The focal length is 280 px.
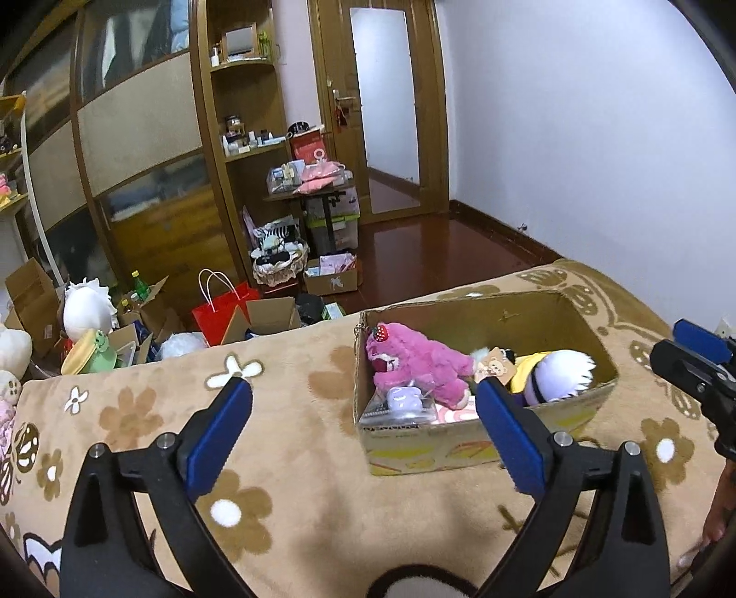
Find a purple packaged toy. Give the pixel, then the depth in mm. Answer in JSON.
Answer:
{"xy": [405, 398], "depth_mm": 214}

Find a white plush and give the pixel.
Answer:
(85, 308)

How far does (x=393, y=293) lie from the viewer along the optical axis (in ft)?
4.386

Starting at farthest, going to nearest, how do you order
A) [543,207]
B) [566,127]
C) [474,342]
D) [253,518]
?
1. [543,207]
2. [566,127]
3. [474,342]
4. [253,518]

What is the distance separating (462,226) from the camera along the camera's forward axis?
1.939 meters

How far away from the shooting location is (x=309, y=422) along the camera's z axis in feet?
1.025

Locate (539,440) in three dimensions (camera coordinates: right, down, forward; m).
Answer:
(0.052, 0.041, 0.065)

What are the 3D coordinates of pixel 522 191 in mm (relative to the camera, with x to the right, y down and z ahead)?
(934, -648, 1403)

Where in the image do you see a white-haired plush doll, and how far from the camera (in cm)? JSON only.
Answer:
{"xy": [559, 375], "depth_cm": 18.6}

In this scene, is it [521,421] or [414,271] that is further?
[414,271]

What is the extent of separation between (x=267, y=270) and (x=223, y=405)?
1175 millimetres

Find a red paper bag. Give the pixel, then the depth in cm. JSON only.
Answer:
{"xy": [221, 308], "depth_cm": 80.7}

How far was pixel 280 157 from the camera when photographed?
1264 millimetres

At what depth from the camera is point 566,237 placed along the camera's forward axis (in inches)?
46.95

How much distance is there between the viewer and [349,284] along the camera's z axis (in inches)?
50.54

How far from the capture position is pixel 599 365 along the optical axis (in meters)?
0.205

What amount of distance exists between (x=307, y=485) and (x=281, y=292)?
3.521 feet

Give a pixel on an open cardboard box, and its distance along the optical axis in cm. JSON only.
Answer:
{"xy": [465, 449], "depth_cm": 21.1}

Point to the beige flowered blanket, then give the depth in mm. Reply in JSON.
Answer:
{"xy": [285, 377], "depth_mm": 374}

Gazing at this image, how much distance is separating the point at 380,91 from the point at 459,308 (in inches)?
75.14

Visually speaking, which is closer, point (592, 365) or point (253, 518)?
point (592, 365)

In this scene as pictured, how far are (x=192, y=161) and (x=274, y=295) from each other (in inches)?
29.75

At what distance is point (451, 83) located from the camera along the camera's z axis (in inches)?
61.50
